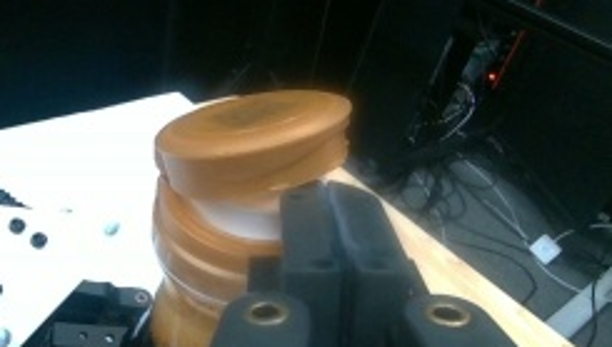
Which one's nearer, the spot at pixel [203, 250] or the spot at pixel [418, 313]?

The spot at pixel [418, 313]

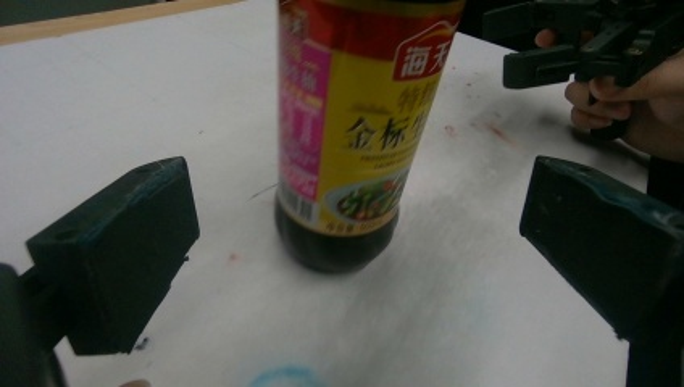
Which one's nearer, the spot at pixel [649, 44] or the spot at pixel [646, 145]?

The spot at pixel [649, 44]

